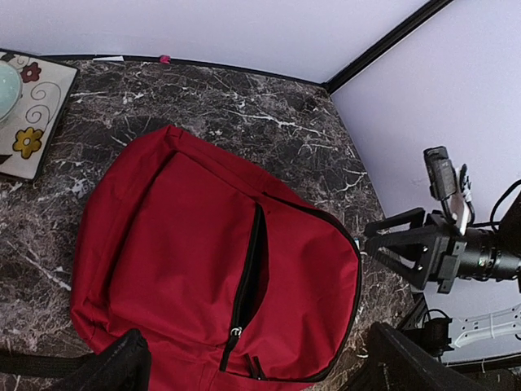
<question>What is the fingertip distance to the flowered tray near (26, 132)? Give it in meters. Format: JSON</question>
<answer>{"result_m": 0.397}</answer>
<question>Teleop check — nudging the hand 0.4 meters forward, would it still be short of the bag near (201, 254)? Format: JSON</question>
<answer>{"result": false}</answer>
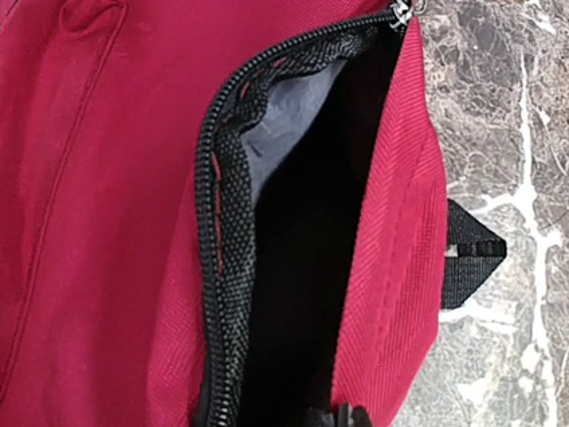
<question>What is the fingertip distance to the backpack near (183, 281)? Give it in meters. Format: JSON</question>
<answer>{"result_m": 0.051}</answer>
